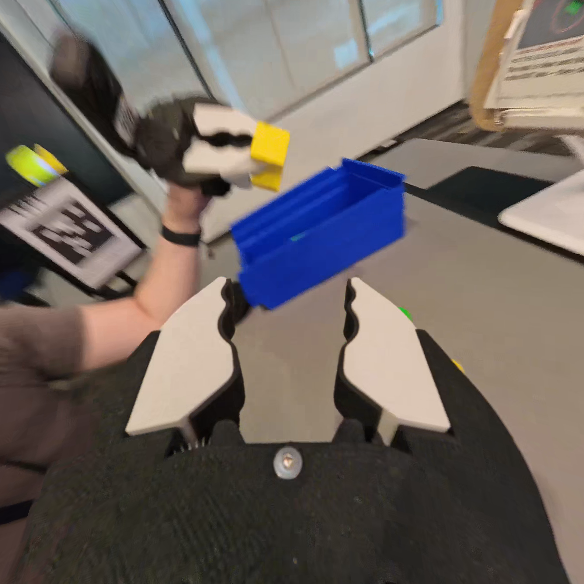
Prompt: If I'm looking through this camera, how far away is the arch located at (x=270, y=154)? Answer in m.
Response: 0.217

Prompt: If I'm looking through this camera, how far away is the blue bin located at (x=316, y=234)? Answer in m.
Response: 0.358

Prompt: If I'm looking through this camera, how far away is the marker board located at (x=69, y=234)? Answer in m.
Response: 0.739

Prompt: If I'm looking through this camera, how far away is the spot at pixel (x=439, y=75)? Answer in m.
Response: 2.541

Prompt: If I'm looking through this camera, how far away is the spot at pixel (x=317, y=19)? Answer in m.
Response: 2.170

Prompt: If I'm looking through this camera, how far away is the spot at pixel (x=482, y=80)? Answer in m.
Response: 0.290

